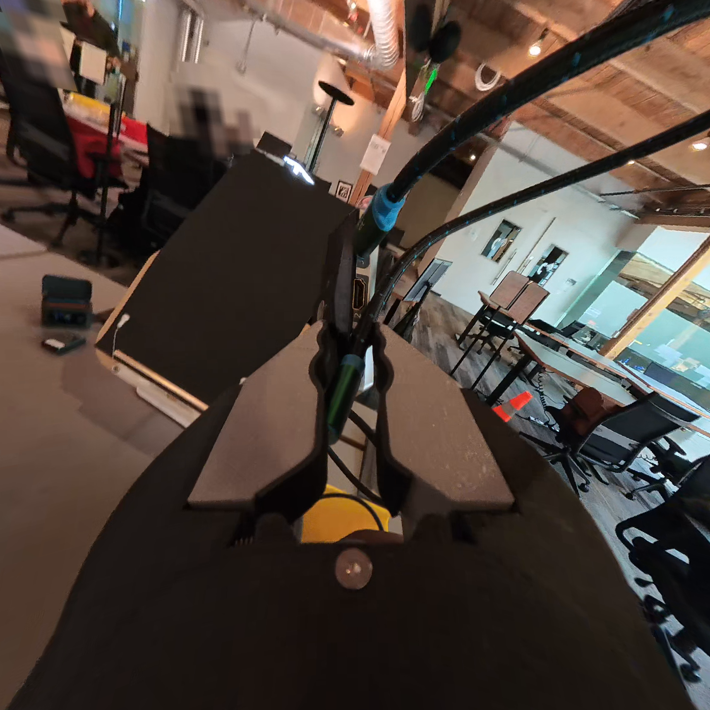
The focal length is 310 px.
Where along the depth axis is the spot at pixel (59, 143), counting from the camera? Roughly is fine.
2.0 m.
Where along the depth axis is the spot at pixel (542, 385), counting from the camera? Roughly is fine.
4.8 m.
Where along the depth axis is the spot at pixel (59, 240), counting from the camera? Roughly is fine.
2.2 m.
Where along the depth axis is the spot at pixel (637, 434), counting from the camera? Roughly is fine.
2.3 m.
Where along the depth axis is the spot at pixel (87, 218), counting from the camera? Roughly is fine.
2.5 m.
